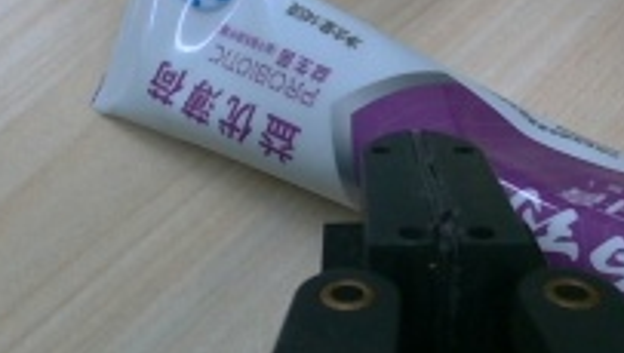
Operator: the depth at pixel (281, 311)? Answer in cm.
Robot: 13 centimetres
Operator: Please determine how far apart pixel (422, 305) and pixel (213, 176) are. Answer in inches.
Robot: 3 inches
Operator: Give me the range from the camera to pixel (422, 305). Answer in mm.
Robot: 76 millimetres
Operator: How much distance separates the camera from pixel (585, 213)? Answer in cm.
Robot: 9 centimetres
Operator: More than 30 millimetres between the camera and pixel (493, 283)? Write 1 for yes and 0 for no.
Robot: 1
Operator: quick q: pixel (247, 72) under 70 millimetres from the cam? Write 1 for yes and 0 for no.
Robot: 0
